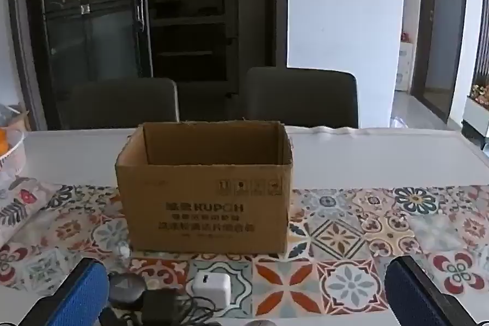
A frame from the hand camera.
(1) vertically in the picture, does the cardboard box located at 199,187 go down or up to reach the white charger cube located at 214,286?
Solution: down
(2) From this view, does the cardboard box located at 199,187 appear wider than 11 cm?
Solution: yep
